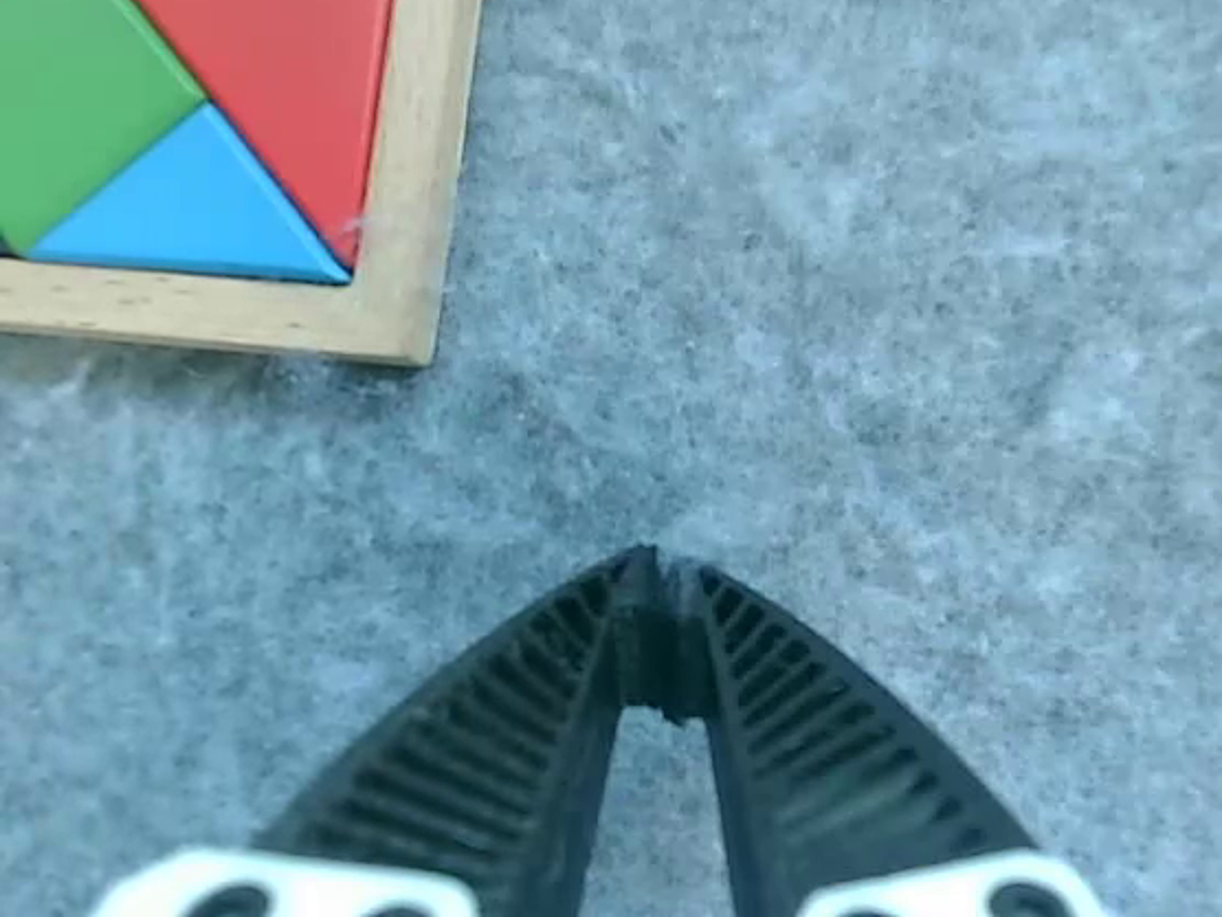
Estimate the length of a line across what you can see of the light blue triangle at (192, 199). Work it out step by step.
Real span ≈ 2.3 cm
Edge pixels: (187, 269), (200, 109)
Apparent span = sqrt((200 - 187)^2 + (269 - 109)^2) = 161 px
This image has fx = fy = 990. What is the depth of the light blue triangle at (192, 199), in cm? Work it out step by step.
Distance = focal length * real span / apparent span = 990 * 2.3 / 161 = 14.1 cm
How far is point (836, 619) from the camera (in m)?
0.133
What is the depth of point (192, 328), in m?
0.136
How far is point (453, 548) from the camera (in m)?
0.137
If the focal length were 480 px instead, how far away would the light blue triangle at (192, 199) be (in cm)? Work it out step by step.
Distance = focal length * real span / apparent span = 480 * 2.3 / 161 = 6.9 cm
